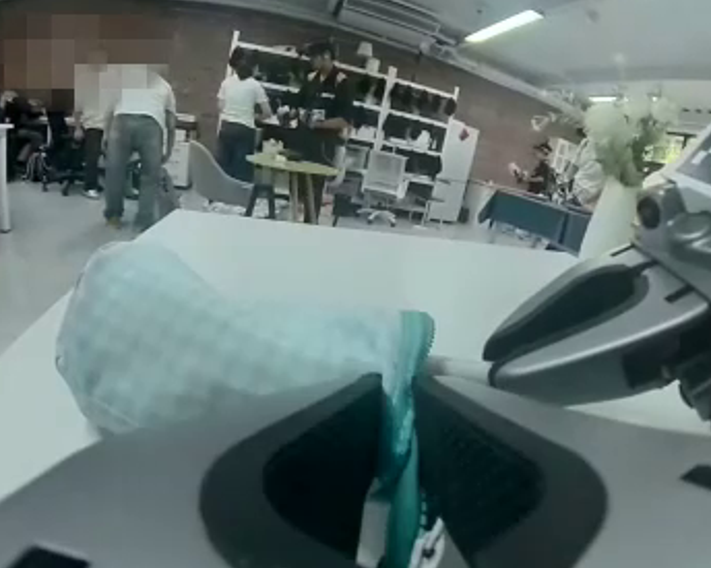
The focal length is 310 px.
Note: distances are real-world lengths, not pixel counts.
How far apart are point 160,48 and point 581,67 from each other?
5998 mm

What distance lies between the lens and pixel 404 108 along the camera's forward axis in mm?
3669

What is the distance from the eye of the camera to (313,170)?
177.3cm

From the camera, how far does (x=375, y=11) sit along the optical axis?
2856 mm

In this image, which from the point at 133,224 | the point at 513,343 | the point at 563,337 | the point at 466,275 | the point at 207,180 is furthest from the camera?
the point at 133,224

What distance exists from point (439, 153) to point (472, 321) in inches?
172.21

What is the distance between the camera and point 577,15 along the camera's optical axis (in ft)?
6.631

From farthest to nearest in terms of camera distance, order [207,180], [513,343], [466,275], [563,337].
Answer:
[207,180]
[466,275]
[513,343]
[563,337]

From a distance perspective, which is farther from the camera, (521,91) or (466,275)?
(521,91)

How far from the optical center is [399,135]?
12.575ft

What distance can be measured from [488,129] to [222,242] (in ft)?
16.565

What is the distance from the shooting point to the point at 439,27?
3.080m

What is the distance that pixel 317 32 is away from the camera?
3342 mm

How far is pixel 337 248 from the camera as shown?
1.387 feet

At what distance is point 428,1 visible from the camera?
2.730m

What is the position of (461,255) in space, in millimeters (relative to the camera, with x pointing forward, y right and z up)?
(486, 172, 44)

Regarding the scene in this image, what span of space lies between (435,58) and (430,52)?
4.43 inches

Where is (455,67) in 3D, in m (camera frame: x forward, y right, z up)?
(3.759, 1.453, 3.203)

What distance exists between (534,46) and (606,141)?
4.553 metres

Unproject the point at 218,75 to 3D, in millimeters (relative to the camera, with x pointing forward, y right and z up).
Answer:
(3385, -1886, 2645)

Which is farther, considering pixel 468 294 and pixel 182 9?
pixel 182 9

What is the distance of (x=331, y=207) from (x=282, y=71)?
179.8 cm

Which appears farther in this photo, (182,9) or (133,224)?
(182,9)
